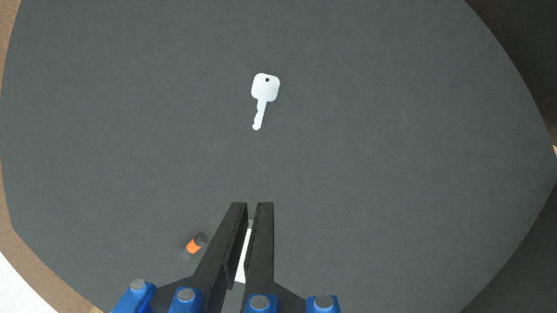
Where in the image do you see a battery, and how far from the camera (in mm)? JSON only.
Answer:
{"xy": [193, 246], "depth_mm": 256}

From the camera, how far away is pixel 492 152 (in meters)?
0.226

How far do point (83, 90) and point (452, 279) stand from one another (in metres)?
0.663

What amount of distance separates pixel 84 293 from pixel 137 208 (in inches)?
15.96

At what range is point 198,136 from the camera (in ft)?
0.752

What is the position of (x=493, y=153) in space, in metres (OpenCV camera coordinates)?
(0.306, -0.004, 0.226)

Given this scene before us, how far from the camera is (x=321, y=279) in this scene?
287 millimetres

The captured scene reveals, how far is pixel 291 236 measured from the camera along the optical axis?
26.4 centimetres

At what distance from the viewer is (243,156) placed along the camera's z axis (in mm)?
235

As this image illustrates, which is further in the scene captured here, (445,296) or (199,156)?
(445,296)

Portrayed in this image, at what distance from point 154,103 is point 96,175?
0.147 m

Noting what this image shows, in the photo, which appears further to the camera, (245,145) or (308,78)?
(245,145)

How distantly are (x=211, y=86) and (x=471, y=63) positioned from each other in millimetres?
304

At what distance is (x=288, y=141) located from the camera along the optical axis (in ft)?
0.752

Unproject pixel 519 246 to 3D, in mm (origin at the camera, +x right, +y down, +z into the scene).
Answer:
(543, 203, 284)

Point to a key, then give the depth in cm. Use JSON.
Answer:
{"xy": [264, 95], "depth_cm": 21.2}

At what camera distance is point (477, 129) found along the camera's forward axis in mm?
217

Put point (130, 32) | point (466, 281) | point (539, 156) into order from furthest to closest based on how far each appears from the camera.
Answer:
point (466, 281) > point (539, 156) > point (130, 32)

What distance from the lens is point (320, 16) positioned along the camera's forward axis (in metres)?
0.191
